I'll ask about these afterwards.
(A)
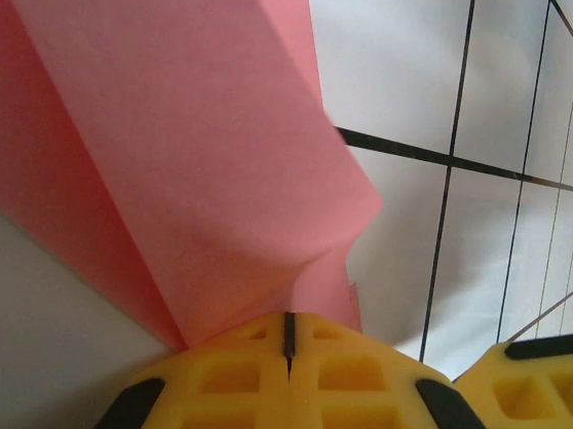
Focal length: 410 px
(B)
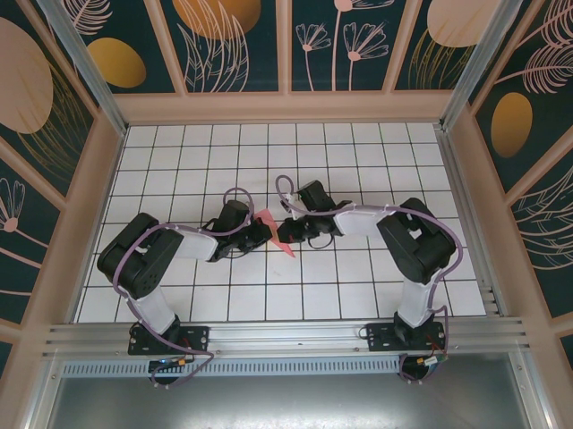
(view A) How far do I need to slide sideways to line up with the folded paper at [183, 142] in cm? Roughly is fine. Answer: Left: 2 cm
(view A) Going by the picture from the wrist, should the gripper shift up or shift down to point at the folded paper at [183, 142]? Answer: Up
